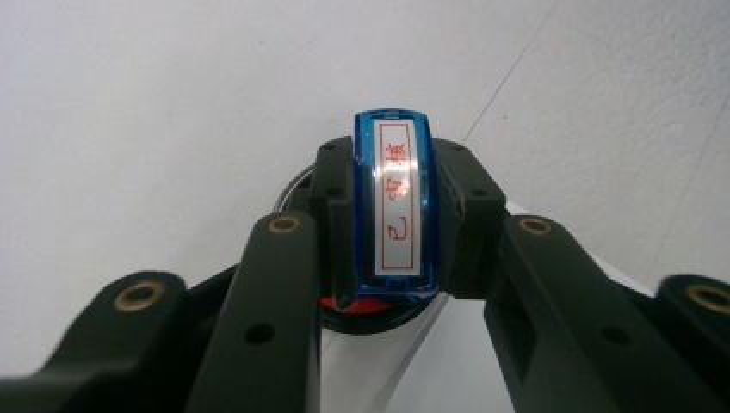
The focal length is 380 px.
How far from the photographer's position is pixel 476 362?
0.451 feet

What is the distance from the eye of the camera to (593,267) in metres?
0.067

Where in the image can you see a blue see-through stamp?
(396,195)

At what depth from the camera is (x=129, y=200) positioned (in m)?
0.153

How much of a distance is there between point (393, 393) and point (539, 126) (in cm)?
12.9

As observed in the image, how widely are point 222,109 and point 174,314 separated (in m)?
0.128

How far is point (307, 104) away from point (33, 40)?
0.134 m

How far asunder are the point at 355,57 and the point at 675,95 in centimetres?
15.2

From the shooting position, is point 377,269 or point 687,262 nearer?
point 377,269

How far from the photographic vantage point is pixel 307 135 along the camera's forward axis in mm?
163

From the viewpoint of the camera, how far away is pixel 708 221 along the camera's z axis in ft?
0.515

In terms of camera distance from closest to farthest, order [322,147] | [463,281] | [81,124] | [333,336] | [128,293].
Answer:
[128,293] < [463,281] < [322,147] < [333,336] < [81,124]

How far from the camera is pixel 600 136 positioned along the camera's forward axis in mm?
167

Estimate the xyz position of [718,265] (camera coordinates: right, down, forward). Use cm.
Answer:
(14.4, 2.4, 15.1)

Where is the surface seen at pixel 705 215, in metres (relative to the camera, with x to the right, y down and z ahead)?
(0.144, 0.004, 0.158)

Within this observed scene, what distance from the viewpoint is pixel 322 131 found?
0.539ft

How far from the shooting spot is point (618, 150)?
6.52 inches

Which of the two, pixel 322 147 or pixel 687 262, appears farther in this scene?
pixel 687 262
